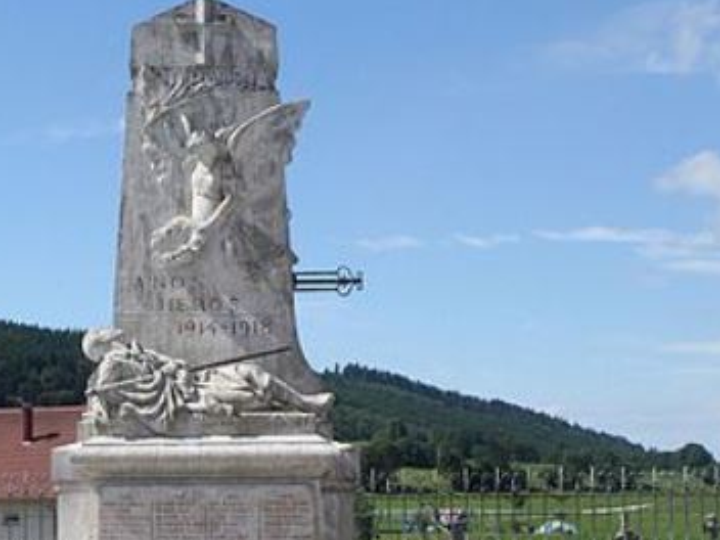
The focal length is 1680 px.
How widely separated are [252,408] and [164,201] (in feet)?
6.97

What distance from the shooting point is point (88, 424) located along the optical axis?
48.0 feet

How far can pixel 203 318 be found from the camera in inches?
596

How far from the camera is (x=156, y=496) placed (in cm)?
1425

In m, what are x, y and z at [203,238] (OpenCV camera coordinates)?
(-1.41, -0.29, 15.10)

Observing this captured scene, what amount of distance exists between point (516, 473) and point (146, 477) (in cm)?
542

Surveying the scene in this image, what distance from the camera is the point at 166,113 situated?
15446 mm

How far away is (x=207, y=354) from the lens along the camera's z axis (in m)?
15.0

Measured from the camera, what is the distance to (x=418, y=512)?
2022 centimetres

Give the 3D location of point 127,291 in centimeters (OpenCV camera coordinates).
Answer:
(-211, 19, 1520)

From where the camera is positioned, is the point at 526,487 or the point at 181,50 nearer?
the point at 181,50

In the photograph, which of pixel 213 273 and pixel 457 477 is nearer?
pixel 213 273

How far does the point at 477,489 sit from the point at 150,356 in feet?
16.7

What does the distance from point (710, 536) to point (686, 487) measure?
701mm

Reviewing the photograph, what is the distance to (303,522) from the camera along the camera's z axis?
1424 cm

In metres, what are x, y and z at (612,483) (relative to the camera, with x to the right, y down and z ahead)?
(2.79, 2.38, 18.88)

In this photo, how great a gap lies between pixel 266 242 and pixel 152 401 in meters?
1.87

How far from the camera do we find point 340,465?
14582 mm

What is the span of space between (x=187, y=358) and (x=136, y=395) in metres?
0.67

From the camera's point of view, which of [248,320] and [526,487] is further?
[526,487]

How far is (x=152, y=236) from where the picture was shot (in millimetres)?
15260
